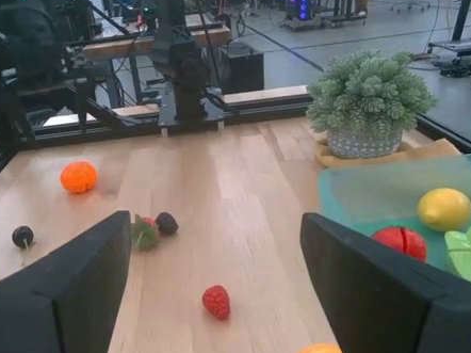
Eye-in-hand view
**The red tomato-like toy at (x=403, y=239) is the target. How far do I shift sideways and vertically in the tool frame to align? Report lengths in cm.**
Right by 17.5 cm, down by 10.2 cm

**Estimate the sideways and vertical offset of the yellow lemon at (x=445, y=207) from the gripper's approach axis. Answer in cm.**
Right by 24.1 cm, down by 9.3 cm

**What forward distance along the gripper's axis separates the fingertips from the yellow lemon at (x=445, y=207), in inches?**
8.0 in

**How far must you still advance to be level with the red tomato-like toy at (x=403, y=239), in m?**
0.160 m

